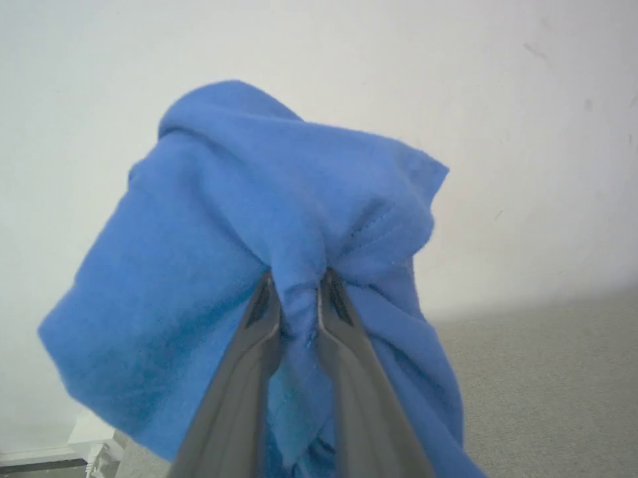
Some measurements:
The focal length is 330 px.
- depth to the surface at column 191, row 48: 30 centimetres.
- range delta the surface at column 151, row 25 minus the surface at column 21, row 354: -24 centimetres.
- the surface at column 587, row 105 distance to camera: 36 centimetres.
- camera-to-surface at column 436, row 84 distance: 34 centimetres.
